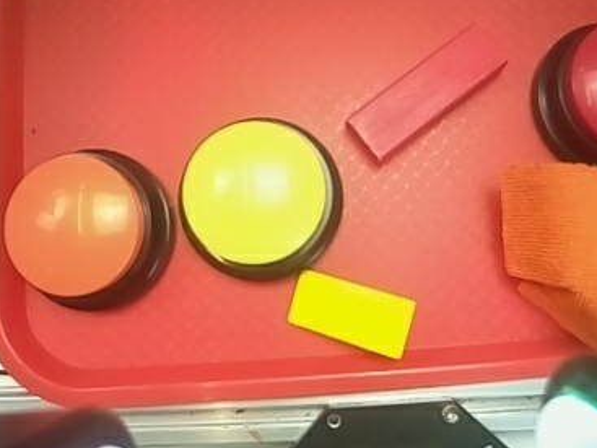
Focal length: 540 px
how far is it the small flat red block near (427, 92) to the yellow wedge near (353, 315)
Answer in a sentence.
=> The direct distance between the small flat red block near (427, 92) and the yellow wedge near (353, 315) works out to 5.1 inches.
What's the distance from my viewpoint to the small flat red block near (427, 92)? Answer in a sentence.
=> The depth of the small flat red block near (427, 92) is 11.6 inches.
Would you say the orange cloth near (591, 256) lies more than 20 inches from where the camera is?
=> no
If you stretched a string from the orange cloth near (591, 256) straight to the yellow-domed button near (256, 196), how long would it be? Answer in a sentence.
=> The vector from the orange cloth near (591, 256) to the yellow-domed button near (256, 196) has a length of 6.7 inches.
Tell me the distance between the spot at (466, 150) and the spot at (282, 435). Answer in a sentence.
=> Between the spot at (466, 150) and the spot at (282, 435), the distance is 7.7 inches.
